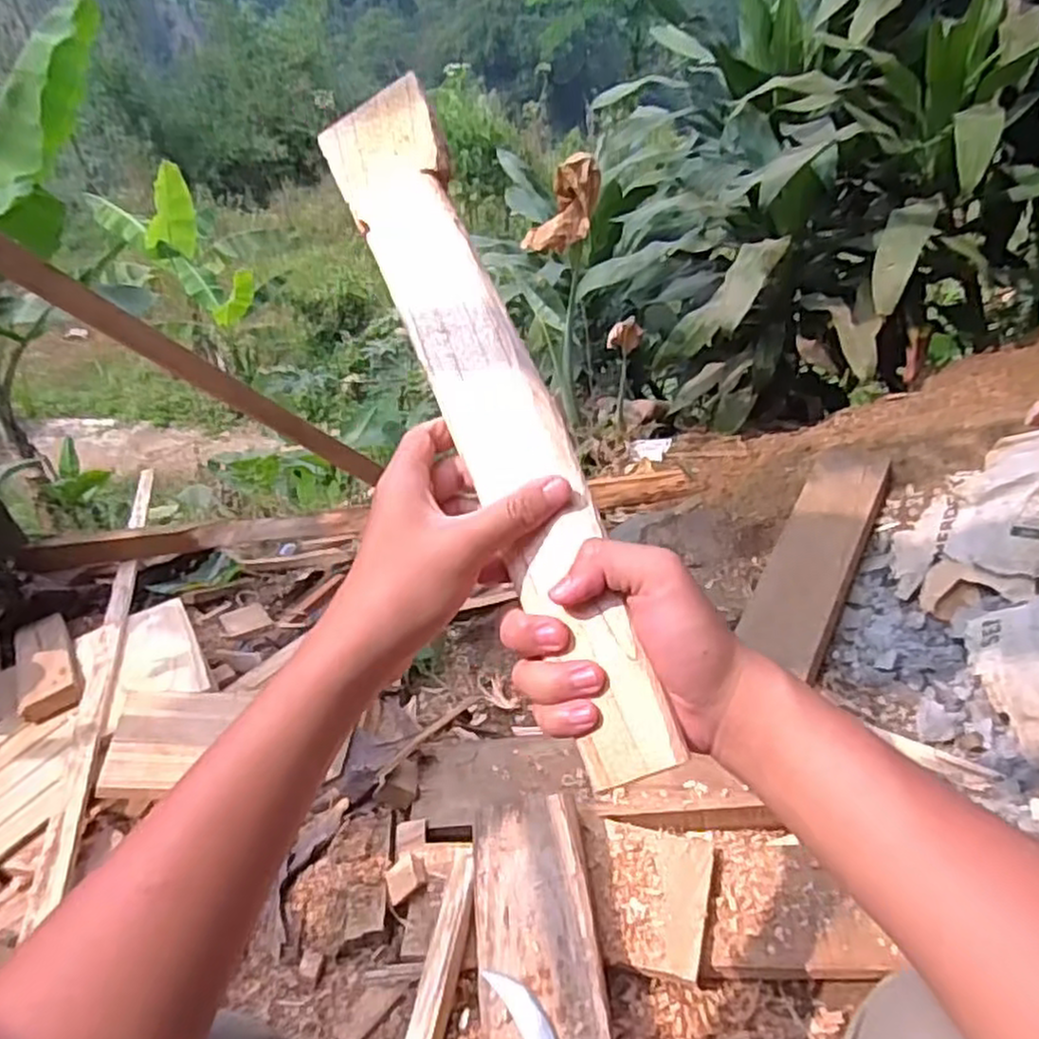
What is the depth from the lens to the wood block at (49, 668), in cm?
125.7
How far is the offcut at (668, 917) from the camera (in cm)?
76.4
